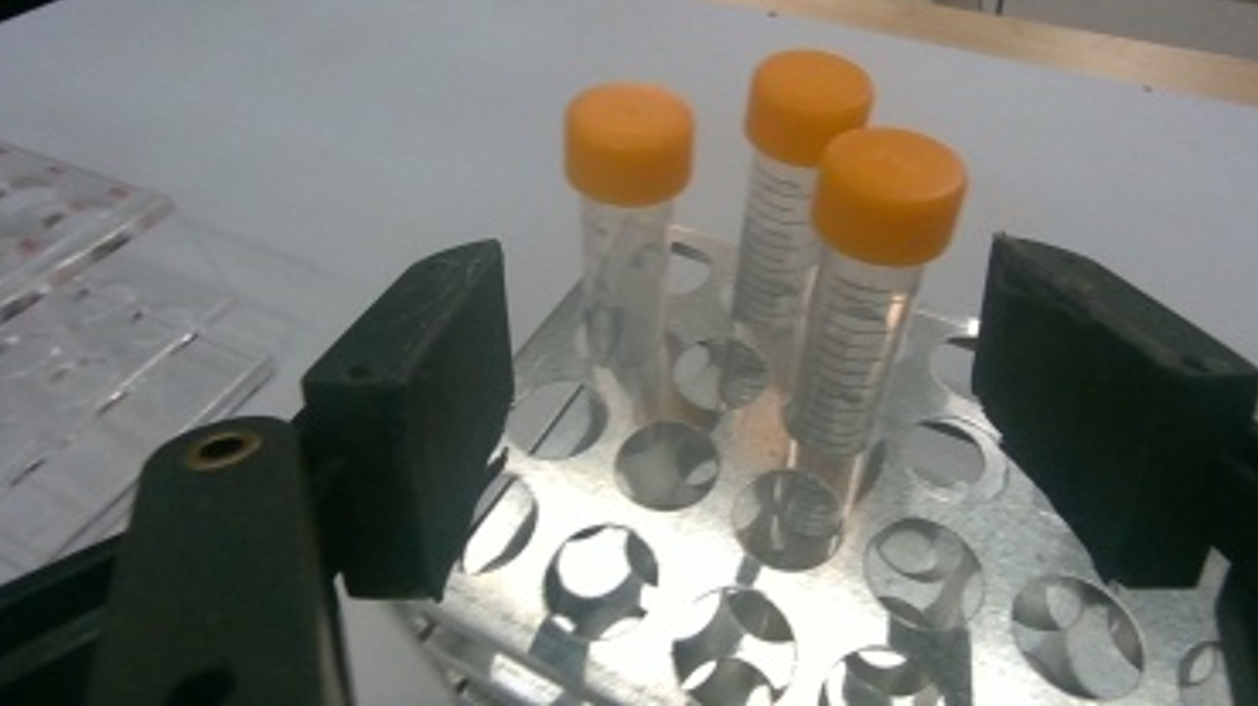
Tell me how wide the orange cap at (629, 121) is.
=> 19 millimetres
Could you estimate how far the orange-capped tube at (894, 182) is from the camera?
=> 102 millimetres
